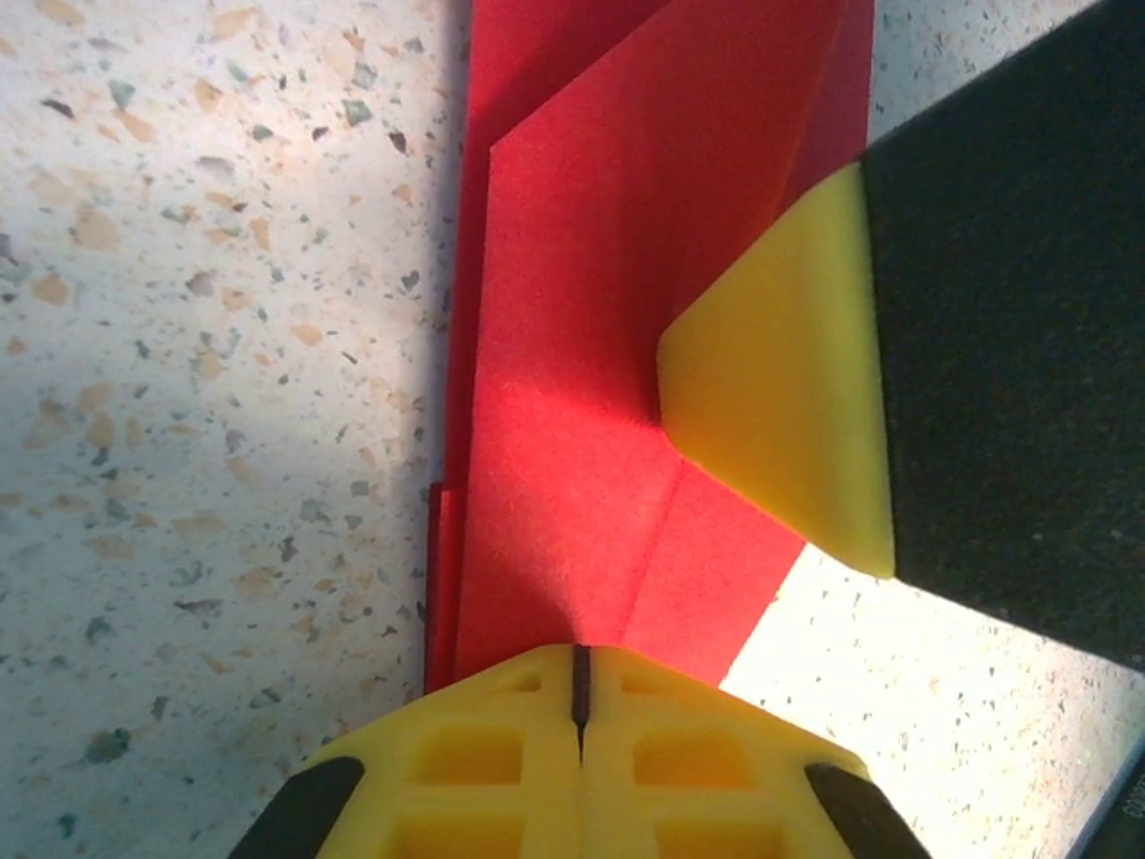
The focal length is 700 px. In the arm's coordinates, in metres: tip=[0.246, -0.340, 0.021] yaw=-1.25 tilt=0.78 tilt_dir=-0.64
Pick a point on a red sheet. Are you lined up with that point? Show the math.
Red sheet: pixel (641, 174)
Where the gripper would land if it went straight down: (537, 660)
Error right in the image ≈ 0.015 m
Error up in the image ≈ 0.071 m
Image right, in the arm's axes = (cos(yaw), sin(yaw)) = (cos(-1.25), sin(-1.25)) = (0.315, -0.949)
Image up, in the arm's axes = (-sin(yaw), cos(yaw)) = (0.949, 0.315)
Move = error right * image right + error up * image up = 0.015 * (0.315, -0.949) + 0.071 * (0.949, 0.315) = (0.072, 0.008) m
Target = tip + move = (0.246, -0.340) + (0.072, 0.008) = (0.318, -0.332) m
Distance to move = sqrt(0.072^2 + 0.008^2) = 0.072 m
Lined up (within 0.02 m)? 0.072 >= 0.02, so no
